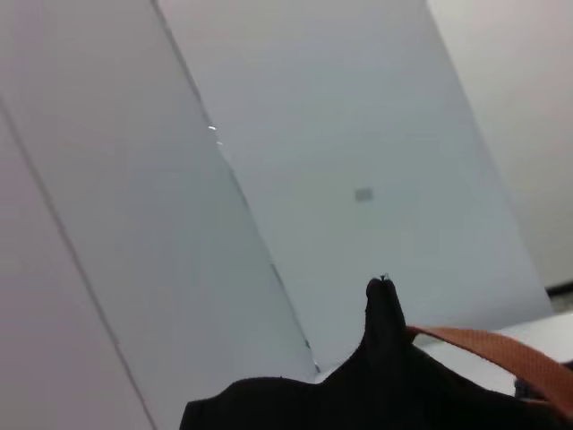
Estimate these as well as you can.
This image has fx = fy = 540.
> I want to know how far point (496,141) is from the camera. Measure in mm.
2671 mm
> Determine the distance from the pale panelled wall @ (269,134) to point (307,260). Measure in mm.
228 mm
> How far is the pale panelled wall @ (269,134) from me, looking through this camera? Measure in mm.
923 mm
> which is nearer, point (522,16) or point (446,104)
point (446,104)
